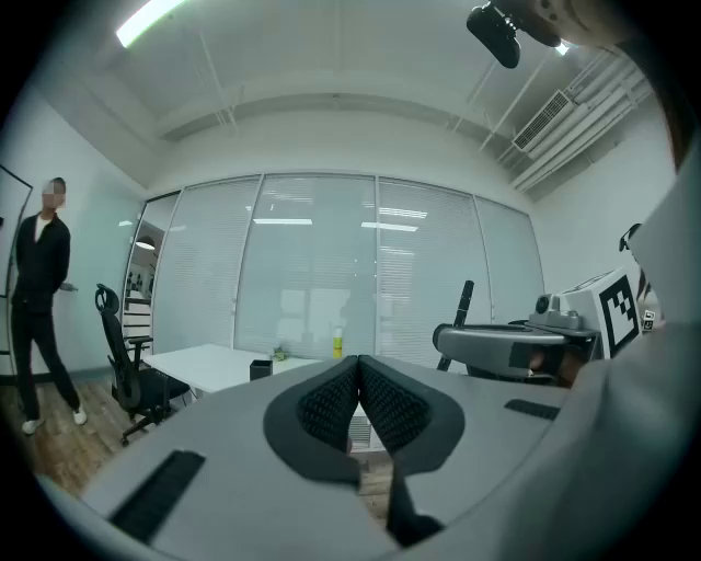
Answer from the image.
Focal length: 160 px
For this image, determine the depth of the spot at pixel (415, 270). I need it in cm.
127.5 cm.
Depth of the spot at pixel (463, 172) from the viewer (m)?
1.529 m.
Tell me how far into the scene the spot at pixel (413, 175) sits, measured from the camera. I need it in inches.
56.9 in.
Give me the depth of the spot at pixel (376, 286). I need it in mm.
1228 mm.
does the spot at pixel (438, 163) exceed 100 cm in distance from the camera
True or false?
True.
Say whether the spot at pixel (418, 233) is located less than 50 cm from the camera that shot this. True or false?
False.
